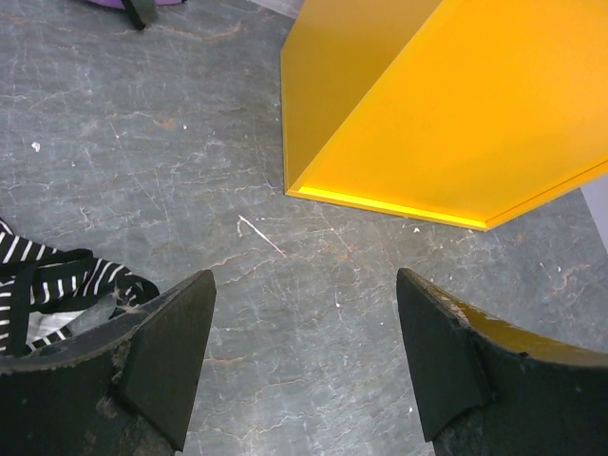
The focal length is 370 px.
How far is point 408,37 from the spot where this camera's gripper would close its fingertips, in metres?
0.20

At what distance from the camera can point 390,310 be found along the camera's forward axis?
1.472 feet

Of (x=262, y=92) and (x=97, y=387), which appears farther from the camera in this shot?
(x=262, y=92)

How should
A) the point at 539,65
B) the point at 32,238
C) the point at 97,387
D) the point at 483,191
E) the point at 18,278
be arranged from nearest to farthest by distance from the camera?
the point at 97,387 → the point at 18,278 → the point at 539,65 → the point at 32,238 → the point at 483,191

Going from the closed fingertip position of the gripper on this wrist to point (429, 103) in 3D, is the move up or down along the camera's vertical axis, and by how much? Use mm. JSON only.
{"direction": "up", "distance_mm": 129}

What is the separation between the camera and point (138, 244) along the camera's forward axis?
1.155 feet

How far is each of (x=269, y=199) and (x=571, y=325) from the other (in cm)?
53.0

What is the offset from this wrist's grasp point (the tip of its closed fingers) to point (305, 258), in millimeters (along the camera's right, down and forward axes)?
(-3, 17, 276)

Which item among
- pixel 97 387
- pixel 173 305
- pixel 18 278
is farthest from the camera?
pixel 18 278

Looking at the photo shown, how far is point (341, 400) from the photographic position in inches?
14.85

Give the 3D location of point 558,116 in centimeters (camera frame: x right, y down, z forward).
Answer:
(23.8, -10.7, 35.2)

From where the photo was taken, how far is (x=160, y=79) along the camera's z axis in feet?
1.44

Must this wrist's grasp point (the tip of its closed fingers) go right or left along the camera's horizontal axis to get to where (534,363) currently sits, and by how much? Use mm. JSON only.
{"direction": "right", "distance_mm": 38}

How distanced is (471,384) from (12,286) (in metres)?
0.30

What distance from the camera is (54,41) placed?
15.68 inches

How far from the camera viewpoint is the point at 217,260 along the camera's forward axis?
38.0 centimetres

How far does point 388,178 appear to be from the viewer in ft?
1.45

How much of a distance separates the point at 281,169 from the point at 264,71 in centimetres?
15.9

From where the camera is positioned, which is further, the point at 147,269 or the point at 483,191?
the point at 483,191

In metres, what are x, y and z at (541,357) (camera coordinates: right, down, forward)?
(0.039, 0.022, 0.062)

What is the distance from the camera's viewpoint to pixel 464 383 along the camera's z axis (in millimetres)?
83

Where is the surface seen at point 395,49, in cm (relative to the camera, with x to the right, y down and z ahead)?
(6.3, -13.1, 27.1)

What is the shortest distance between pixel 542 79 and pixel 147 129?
15.17 inches

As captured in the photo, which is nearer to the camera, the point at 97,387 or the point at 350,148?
the point at 97,387

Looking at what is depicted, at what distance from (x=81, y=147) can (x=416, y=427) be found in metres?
0.46

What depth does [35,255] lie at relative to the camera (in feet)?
0.97

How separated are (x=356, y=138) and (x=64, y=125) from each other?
0.29 meters
